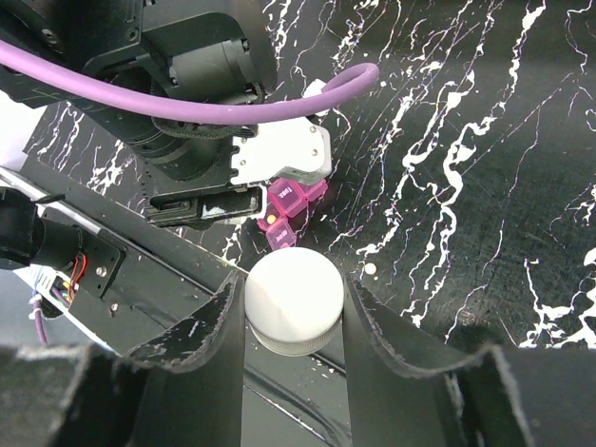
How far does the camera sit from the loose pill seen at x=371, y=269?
About 36.7 cm.
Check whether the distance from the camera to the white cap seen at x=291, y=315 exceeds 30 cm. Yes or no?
No.
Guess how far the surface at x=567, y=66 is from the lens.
About 34.4 cm.
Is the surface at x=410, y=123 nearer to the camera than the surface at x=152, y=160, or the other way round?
The surface at x=152, y=160.
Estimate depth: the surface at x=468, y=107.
About 37.1 cm.
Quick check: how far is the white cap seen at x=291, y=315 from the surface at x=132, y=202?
About 46.3 cm.
